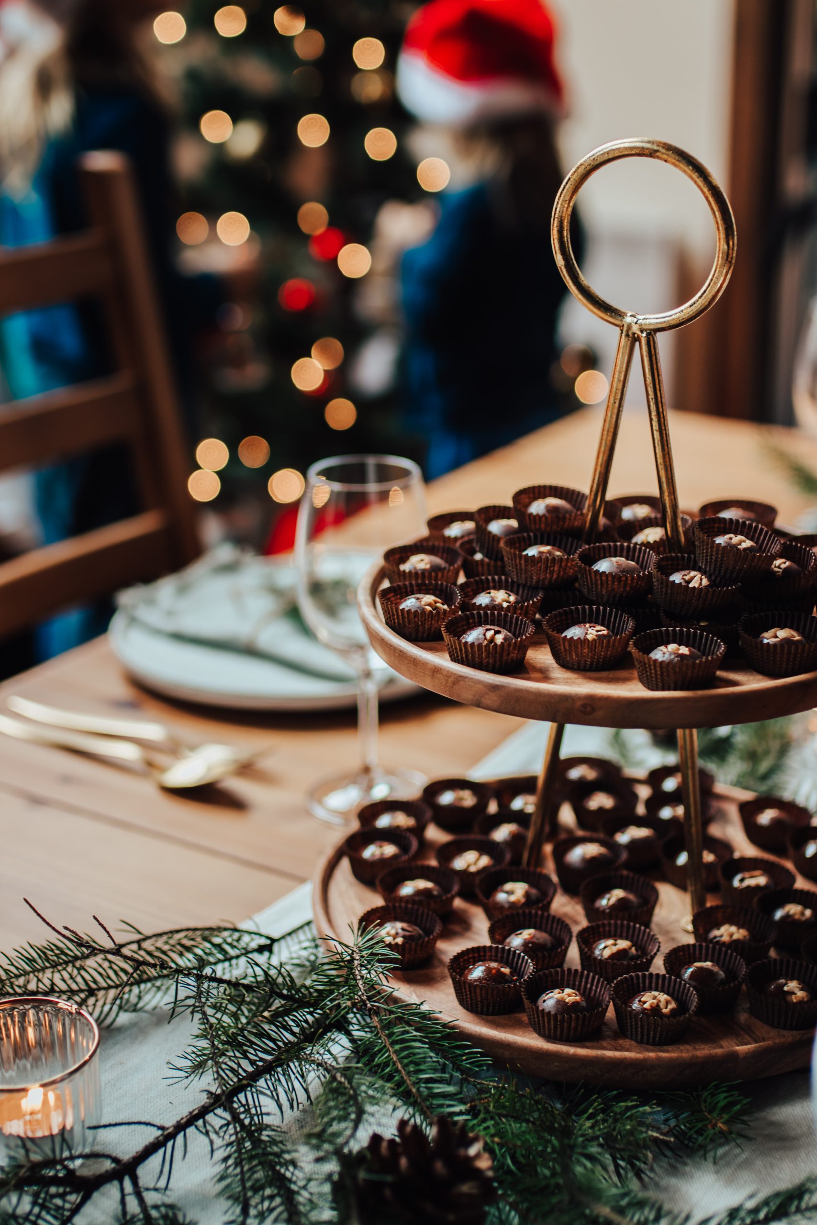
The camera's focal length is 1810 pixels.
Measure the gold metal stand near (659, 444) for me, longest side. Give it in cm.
36.0

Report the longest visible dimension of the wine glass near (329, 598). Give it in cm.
20.3

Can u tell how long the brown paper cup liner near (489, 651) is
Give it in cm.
4.0

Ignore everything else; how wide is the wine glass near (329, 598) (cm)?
8.1

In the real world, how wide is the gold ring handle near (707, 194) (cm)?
8.2

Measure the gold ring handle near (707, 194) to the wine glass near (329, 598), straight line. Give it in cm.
33.6

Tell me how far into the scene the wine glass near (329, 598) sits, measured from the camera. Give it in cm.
102.9

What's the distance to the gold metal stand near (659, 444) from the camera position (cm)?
84.5

